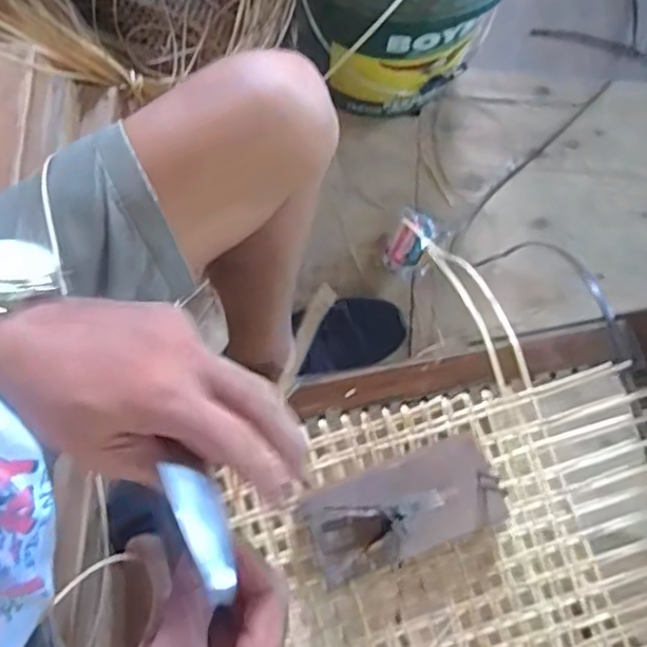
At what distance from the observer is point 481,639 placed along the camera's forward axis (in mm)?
460

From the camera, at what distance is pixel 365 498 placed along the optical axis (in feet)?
1.404

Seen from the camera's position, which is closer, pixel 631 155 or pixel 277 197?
pixel 277 197

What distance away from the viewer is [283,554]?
0.448 m

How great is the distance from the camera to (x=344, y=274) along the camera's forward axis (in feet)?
2.974

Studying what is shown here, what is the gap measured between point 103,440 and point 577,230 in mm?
822

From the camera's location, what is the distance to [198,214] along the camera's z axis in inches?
17.37

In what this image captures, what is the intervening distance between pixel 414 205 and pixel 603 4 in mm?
464

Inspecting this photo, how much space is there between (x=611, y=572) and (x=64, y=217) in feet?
1.480

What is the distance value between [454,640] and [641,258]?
672mm

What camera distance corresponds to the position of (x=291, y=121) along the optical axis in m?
0.431

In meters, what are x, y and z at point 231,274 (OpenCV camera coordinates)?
(-0.089, -0.049, 0.585)

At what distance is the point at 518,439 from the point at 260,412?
0.793 ft

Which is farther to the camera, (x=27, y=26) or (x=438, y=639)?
(x=27, y=26)

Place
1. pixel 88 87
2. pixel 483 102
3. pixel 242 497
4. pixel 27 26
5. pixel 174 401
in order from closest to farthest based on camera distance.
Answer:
pixel 174 401, pixel 242 497, pixel 27 26, pixel 88 87, pixel 483 102

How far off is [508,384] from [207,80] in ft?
1.016

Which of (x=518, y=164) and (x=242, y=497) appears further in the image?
(x=518, y=164)

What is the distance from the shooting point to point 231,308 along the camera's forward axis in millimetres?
598

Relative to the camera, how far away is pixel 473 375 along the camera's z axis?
0.468 meters

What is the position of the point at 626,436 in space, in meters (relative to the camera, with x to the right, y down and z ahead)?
(0.216, 0.076, 0.482)

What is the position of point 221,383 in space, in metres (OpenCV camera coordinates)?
(-0.049, 0.027, 0.296)

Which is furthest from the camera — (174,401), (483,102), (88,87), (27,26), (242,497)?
(483,102)

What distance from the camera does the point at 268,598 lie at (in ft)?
1.122
